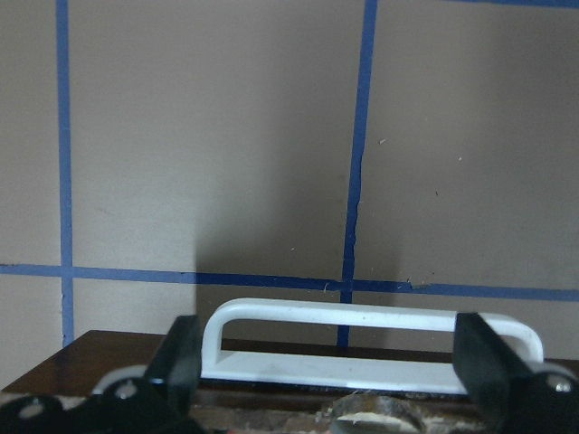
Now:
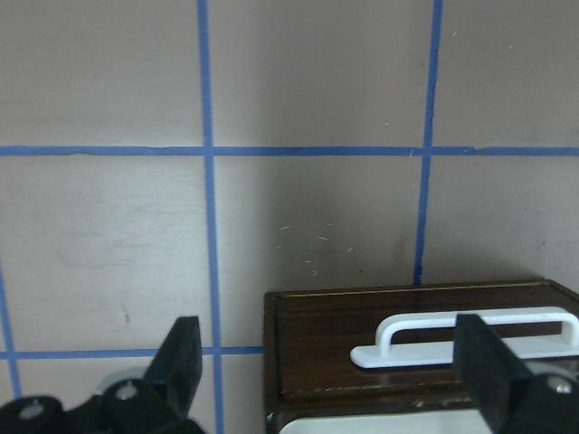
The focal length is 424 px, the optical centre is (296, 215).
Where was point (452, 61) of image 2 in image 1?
[380, 175]
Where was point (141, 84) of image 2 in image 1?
out of view
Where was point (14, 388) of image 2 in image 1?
out of view
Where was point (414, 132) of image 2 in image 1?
[330, 261]
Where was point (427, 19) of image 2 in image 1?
[346, 121]
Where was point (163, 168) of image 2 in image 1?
[11, 289]
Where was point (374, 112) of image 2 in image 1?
[278, 234]
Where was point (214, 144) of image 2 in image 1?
[75, 264]
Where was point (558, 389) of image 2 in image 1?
on the gripper
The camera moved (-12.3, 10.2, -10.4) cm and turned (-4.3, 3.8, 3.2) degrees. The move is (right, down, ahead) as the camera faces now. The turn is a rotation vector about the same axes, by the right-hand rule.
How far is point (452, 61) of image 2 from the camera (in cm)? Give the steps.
Match in image 1: (380, 175)
Lens distortion: small
Corrected for the turn = (380, 175) rotated by (4.3, -3.8, -3.2) degrees = (349, 139)
Parallax in x = 349 - 452 = -103 px
Pixels from centre = 349 - 296 = 53 px
Depth = (focal length * move right - pixels from centre * move ahead) / parallax = (424 * (-12.3) - 53 * (-10.4)) / (-103) = (-5215.2 - (-551.2)) / (-103) = -4664 / (-103) = 45.3 cm
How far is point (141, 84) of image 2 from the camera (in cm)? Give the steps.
Match in image 1: out of view, so can't triangulate
Estimated depth: about 43.5 cm
